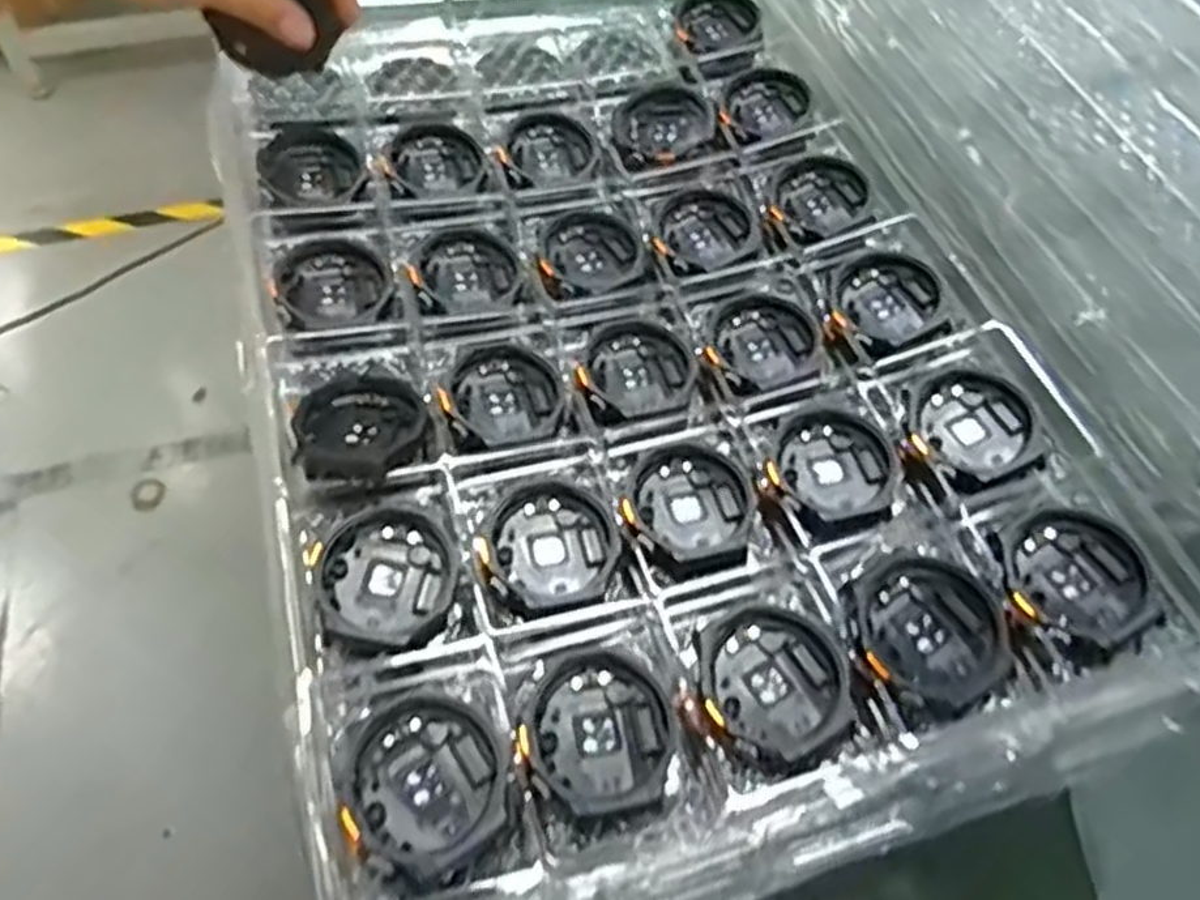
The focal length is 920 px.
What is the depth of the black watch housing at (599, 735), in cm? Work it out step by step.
Edges: (598, 652), (598, 819)
Physical span ≈ 5.3 cm
Apparent span = 819 - 652 = 167 px
Depth = focal length × physical span / apparent span = 920 × 5.3 / 167 = 29.2 cm
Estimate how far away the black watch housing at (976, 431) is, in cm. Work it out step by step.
Edges: (950, 371), (998, 482)
Physical span ≈ 4.8 cm
Apparent span = √((998 - 950)² + (482 - 371)²) = 121 px
Depth = focal length × physical span / apparent span = 920 × 4.8 / 121 = 36.5 cm
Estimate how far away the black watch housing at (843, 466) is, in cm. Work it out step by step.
Edges: (801, 414), (869, 526)
Physical span ≈ 5.1 cm
Apparent span = √((869 - 801)² + (526 - 414)²) = 131 px
Depth = focal length × physical span / apparent span = 920 × 5.1 / 131 = 35.8 cm
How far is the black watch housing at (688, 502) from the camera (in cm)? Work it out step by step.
Edges: (623, 508), (755, 508)
Physical span ≈ 5.0 cm
Apparent span = 755 - 623 = 132 px
Depth = focal length × physical span / apparent span = 920 × 5.0 / 132 = 34.8 cm
